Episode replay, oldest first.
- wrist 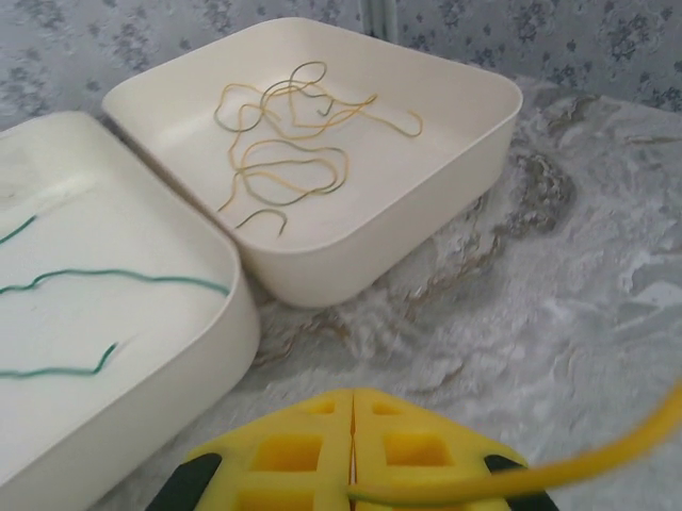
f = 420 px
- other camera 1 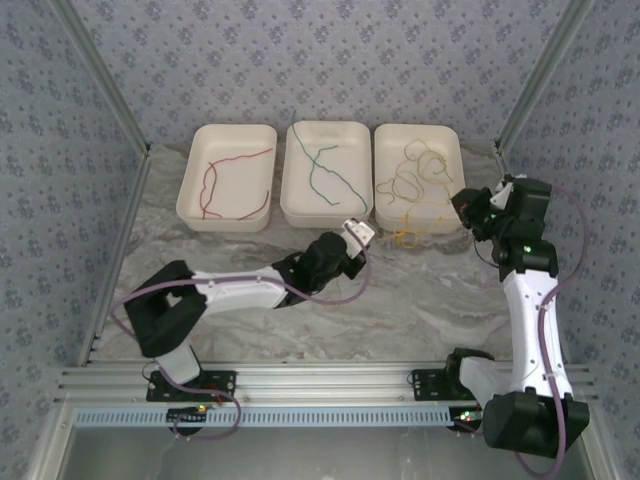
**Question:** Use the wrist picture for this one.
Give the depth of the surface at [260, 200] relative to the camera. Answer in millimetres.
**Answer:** About 393 millimeters.

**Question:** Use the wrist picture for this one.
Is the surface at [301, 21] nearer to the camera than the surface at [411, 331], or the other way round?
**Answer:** The surface at [411, 331].

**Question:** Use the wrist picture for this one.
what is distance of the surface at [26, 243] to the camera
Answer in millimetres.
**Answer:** About 399 millimeters.

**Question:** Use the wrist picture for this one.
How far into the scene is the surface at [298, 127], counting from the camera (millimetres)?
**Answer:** About 472 millimeters.

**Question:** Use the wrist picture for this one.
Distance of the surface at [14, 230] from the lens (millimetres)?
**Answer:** About 413 millimeters.

